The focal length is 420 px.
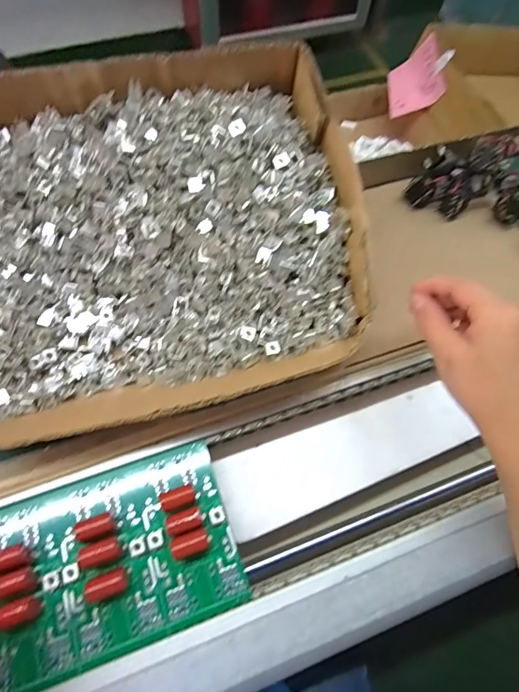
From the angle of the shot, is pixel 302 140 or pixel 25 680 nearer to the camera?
pixel 25 680

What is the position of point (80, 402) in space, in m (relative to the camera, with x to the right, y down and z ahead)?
(-0.142, 0.045, 0.331)

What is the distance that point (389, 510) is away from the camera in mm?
403

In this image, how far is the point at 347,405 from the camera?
0.413m

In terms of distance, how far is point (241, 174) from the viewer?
0.343 m

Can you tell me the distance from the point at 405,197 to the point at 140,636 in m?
0.473

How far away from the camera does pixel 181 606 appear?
0.989ft

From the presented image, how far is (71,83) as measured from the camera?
0.335 m

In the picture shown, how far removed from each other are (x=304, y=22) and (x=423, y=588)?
2.128 meters

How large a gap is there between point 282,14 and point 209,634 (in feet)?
6.951

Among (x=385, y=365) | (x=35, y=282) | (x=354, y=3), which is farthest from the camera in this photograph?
(x=354, y=3)

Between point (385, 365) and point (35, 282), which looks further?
point (385, 365)

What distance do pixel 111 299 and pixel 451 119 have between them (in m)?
0.560

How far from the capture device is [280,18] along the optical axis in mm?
1716

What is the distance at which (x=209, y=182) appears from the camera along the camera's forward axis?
1.098 ft

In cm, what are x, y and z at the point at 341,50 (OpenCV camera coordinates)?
(39.2, -141.1, 196.5)

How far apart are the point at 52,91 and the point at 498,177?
439 millimetres

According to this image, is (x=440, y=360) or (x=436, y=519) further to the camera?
(x=436, y=519)

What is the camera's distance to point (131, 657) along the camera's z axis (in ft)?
0.938

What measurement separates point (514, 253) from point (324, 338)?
0.805ft

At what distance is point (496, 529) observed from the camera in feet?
1.029

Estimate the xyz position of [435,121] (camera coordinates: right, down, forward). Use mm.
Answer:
(264, -338, 621)

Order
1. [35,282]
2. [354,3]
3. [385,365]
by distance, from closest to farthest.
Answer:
[35,282] < [385,365] < [354,3]
